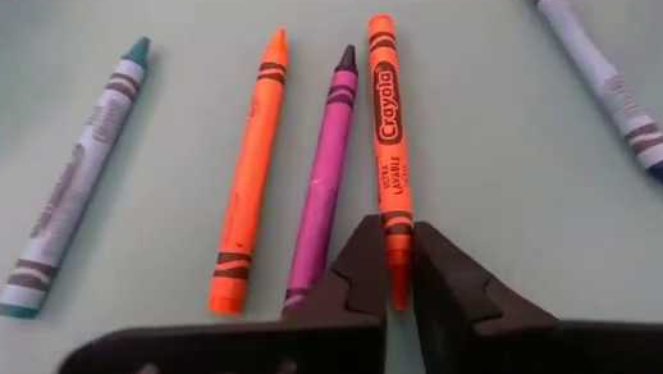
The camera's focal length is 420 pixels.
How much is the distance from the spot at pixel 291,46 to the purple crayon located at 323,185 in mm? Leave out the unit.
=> 52
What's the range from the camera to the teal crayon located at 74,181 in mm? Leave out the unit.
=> 123
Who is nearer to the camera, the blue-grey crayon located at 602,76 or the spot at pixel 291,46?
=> blue-grey crayon located at 602,76
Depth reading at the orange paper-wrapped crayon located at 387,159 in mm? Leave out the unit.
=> 109
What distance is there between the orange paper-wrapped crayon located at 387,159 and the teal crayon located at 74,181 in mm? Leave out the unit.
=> 89
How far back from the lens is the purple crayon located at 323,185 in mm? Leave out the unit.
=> 110
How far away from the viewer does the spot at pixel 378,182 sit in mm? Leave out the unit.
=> 109
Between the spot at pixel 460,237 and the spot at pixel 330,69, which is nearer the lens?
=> spot at pixel 460,237
